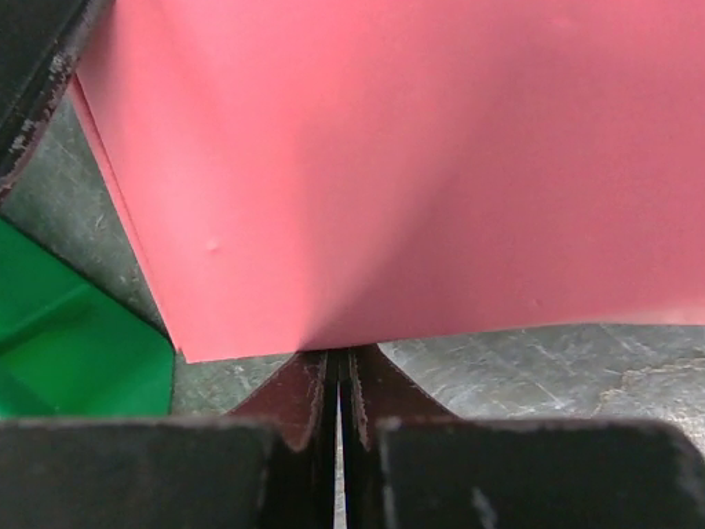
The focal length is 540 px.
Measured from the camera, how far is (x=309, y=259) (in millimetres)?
101

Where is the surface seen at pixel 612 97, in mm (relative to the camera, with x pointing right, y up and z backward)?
(33, 21, -67)

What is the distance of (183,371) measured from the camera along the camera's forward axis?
20.6 centimetres

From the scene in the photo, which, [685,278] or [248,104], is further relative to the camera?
[248,104]

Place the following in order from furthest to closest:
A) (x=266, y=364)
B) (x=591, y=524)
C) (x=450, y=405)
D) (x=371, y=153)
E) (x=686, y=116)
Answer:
1. (x=266, y=364)
2. (x=450, y=405)
3. (x=371, y=153)
4. (x=686, y=116)
5. (x=591, y=524)

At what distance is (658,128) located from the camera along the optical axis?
0.066 m

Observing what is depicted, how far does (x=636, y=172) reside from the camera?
69 millimetres

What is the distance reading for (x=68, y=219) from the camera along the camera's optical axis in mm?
194

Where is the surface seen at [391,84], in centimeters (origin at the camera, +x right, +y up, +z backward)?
(0.6, 2.7, -8.0)

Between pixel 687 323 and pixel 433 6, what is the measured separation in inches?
2.92

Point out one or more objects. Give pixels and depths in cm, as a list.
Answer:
- paper box (433,132): 8.0 cm

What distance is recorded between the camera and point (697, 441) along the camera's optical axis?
0.115m

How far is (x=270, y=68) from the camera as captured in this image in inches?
3.51

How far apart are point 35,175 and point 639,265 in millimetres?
196

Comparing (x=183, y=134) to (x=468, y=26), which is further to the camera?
(x=183, y=134)

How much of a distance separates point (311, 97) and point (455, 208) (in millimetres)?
30

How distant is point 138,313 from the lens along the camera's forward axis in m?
0.202
